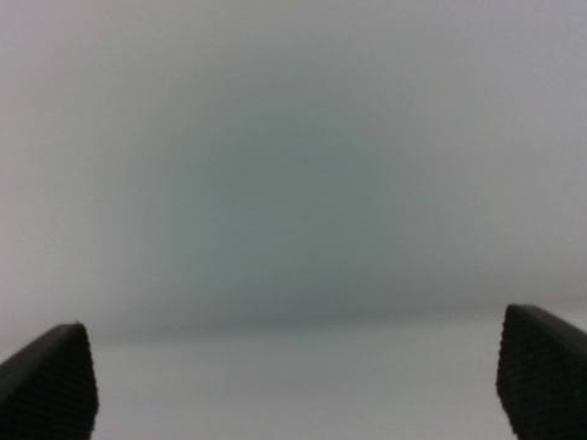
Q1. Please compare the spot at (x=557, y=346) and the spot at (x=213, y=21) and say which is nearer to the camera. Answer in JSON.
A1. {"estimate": "spot at (x=557, y=346)"}

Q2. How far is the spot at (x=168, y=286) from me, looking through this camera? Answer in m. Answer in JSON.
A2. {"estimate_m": 0.652}

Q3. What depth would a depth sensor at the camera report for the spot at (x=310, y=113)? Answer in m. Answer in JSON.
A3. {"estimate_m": 0.593}

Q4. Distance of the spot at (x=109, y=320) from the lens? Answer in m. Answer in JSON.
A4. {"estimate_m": 0.664}

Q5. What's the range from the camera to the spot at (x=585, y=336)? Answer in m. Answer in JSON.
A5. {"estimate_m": 0.107}

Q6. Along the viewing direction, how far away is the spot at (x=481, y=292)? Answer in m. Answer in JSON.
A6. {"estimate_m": 0.666}

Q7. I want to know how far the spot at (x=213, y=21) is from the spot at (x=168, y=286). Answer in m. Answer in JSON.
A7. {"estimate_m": 0.303}

